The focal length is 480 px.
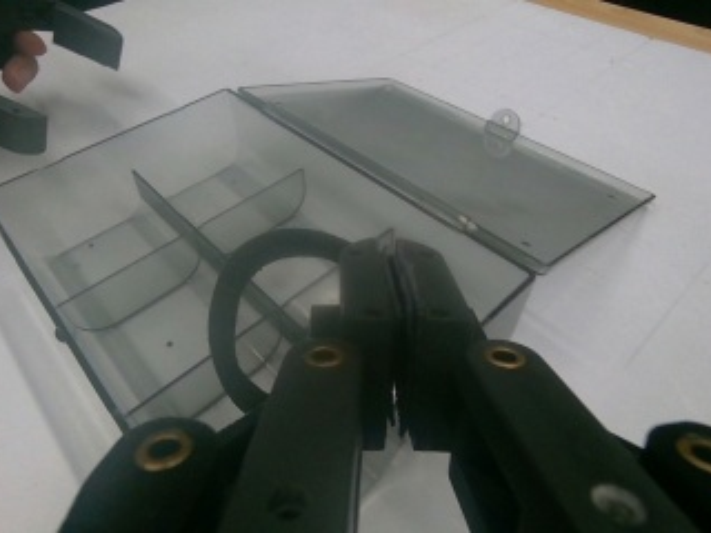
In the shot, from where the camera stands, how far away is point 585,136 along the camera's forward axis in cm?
28.6

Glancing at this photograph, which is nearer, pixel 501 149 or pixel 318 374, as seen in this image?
pixel 318 374

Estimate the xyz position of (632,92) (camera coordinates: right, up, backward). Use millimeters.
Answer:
(182, 115, -318)

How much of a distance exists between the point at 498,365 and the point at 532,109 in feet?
0.911

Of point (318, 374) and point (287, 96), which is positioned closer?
point (318, 374)

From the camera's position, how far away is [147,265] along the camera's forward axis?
8.00 inches

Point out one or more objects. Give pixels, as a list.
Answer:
- black ring (241, 309)

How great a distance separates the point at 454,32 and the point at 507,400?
1.283ft

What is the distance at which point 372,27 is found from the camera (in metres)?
0.397

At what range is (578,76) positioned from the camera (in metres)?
0.334

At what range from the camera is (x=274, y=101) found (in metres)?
0.321

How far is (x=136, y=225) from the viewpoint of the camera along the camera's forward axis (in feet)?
0.792

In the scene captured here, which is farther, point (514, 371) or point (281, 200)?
point (281, 200)

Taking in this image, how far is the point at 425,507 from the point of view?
0.494 ft

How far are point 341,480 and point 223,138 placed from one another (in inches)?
9.45

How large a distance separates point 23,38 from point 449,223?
11.20 inches

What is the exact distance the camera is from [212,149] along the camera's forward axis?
0.263 metres

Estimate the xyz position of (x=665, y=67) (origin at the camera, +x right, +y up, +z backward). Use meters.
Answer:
(0.218, 0.140, -0.340)
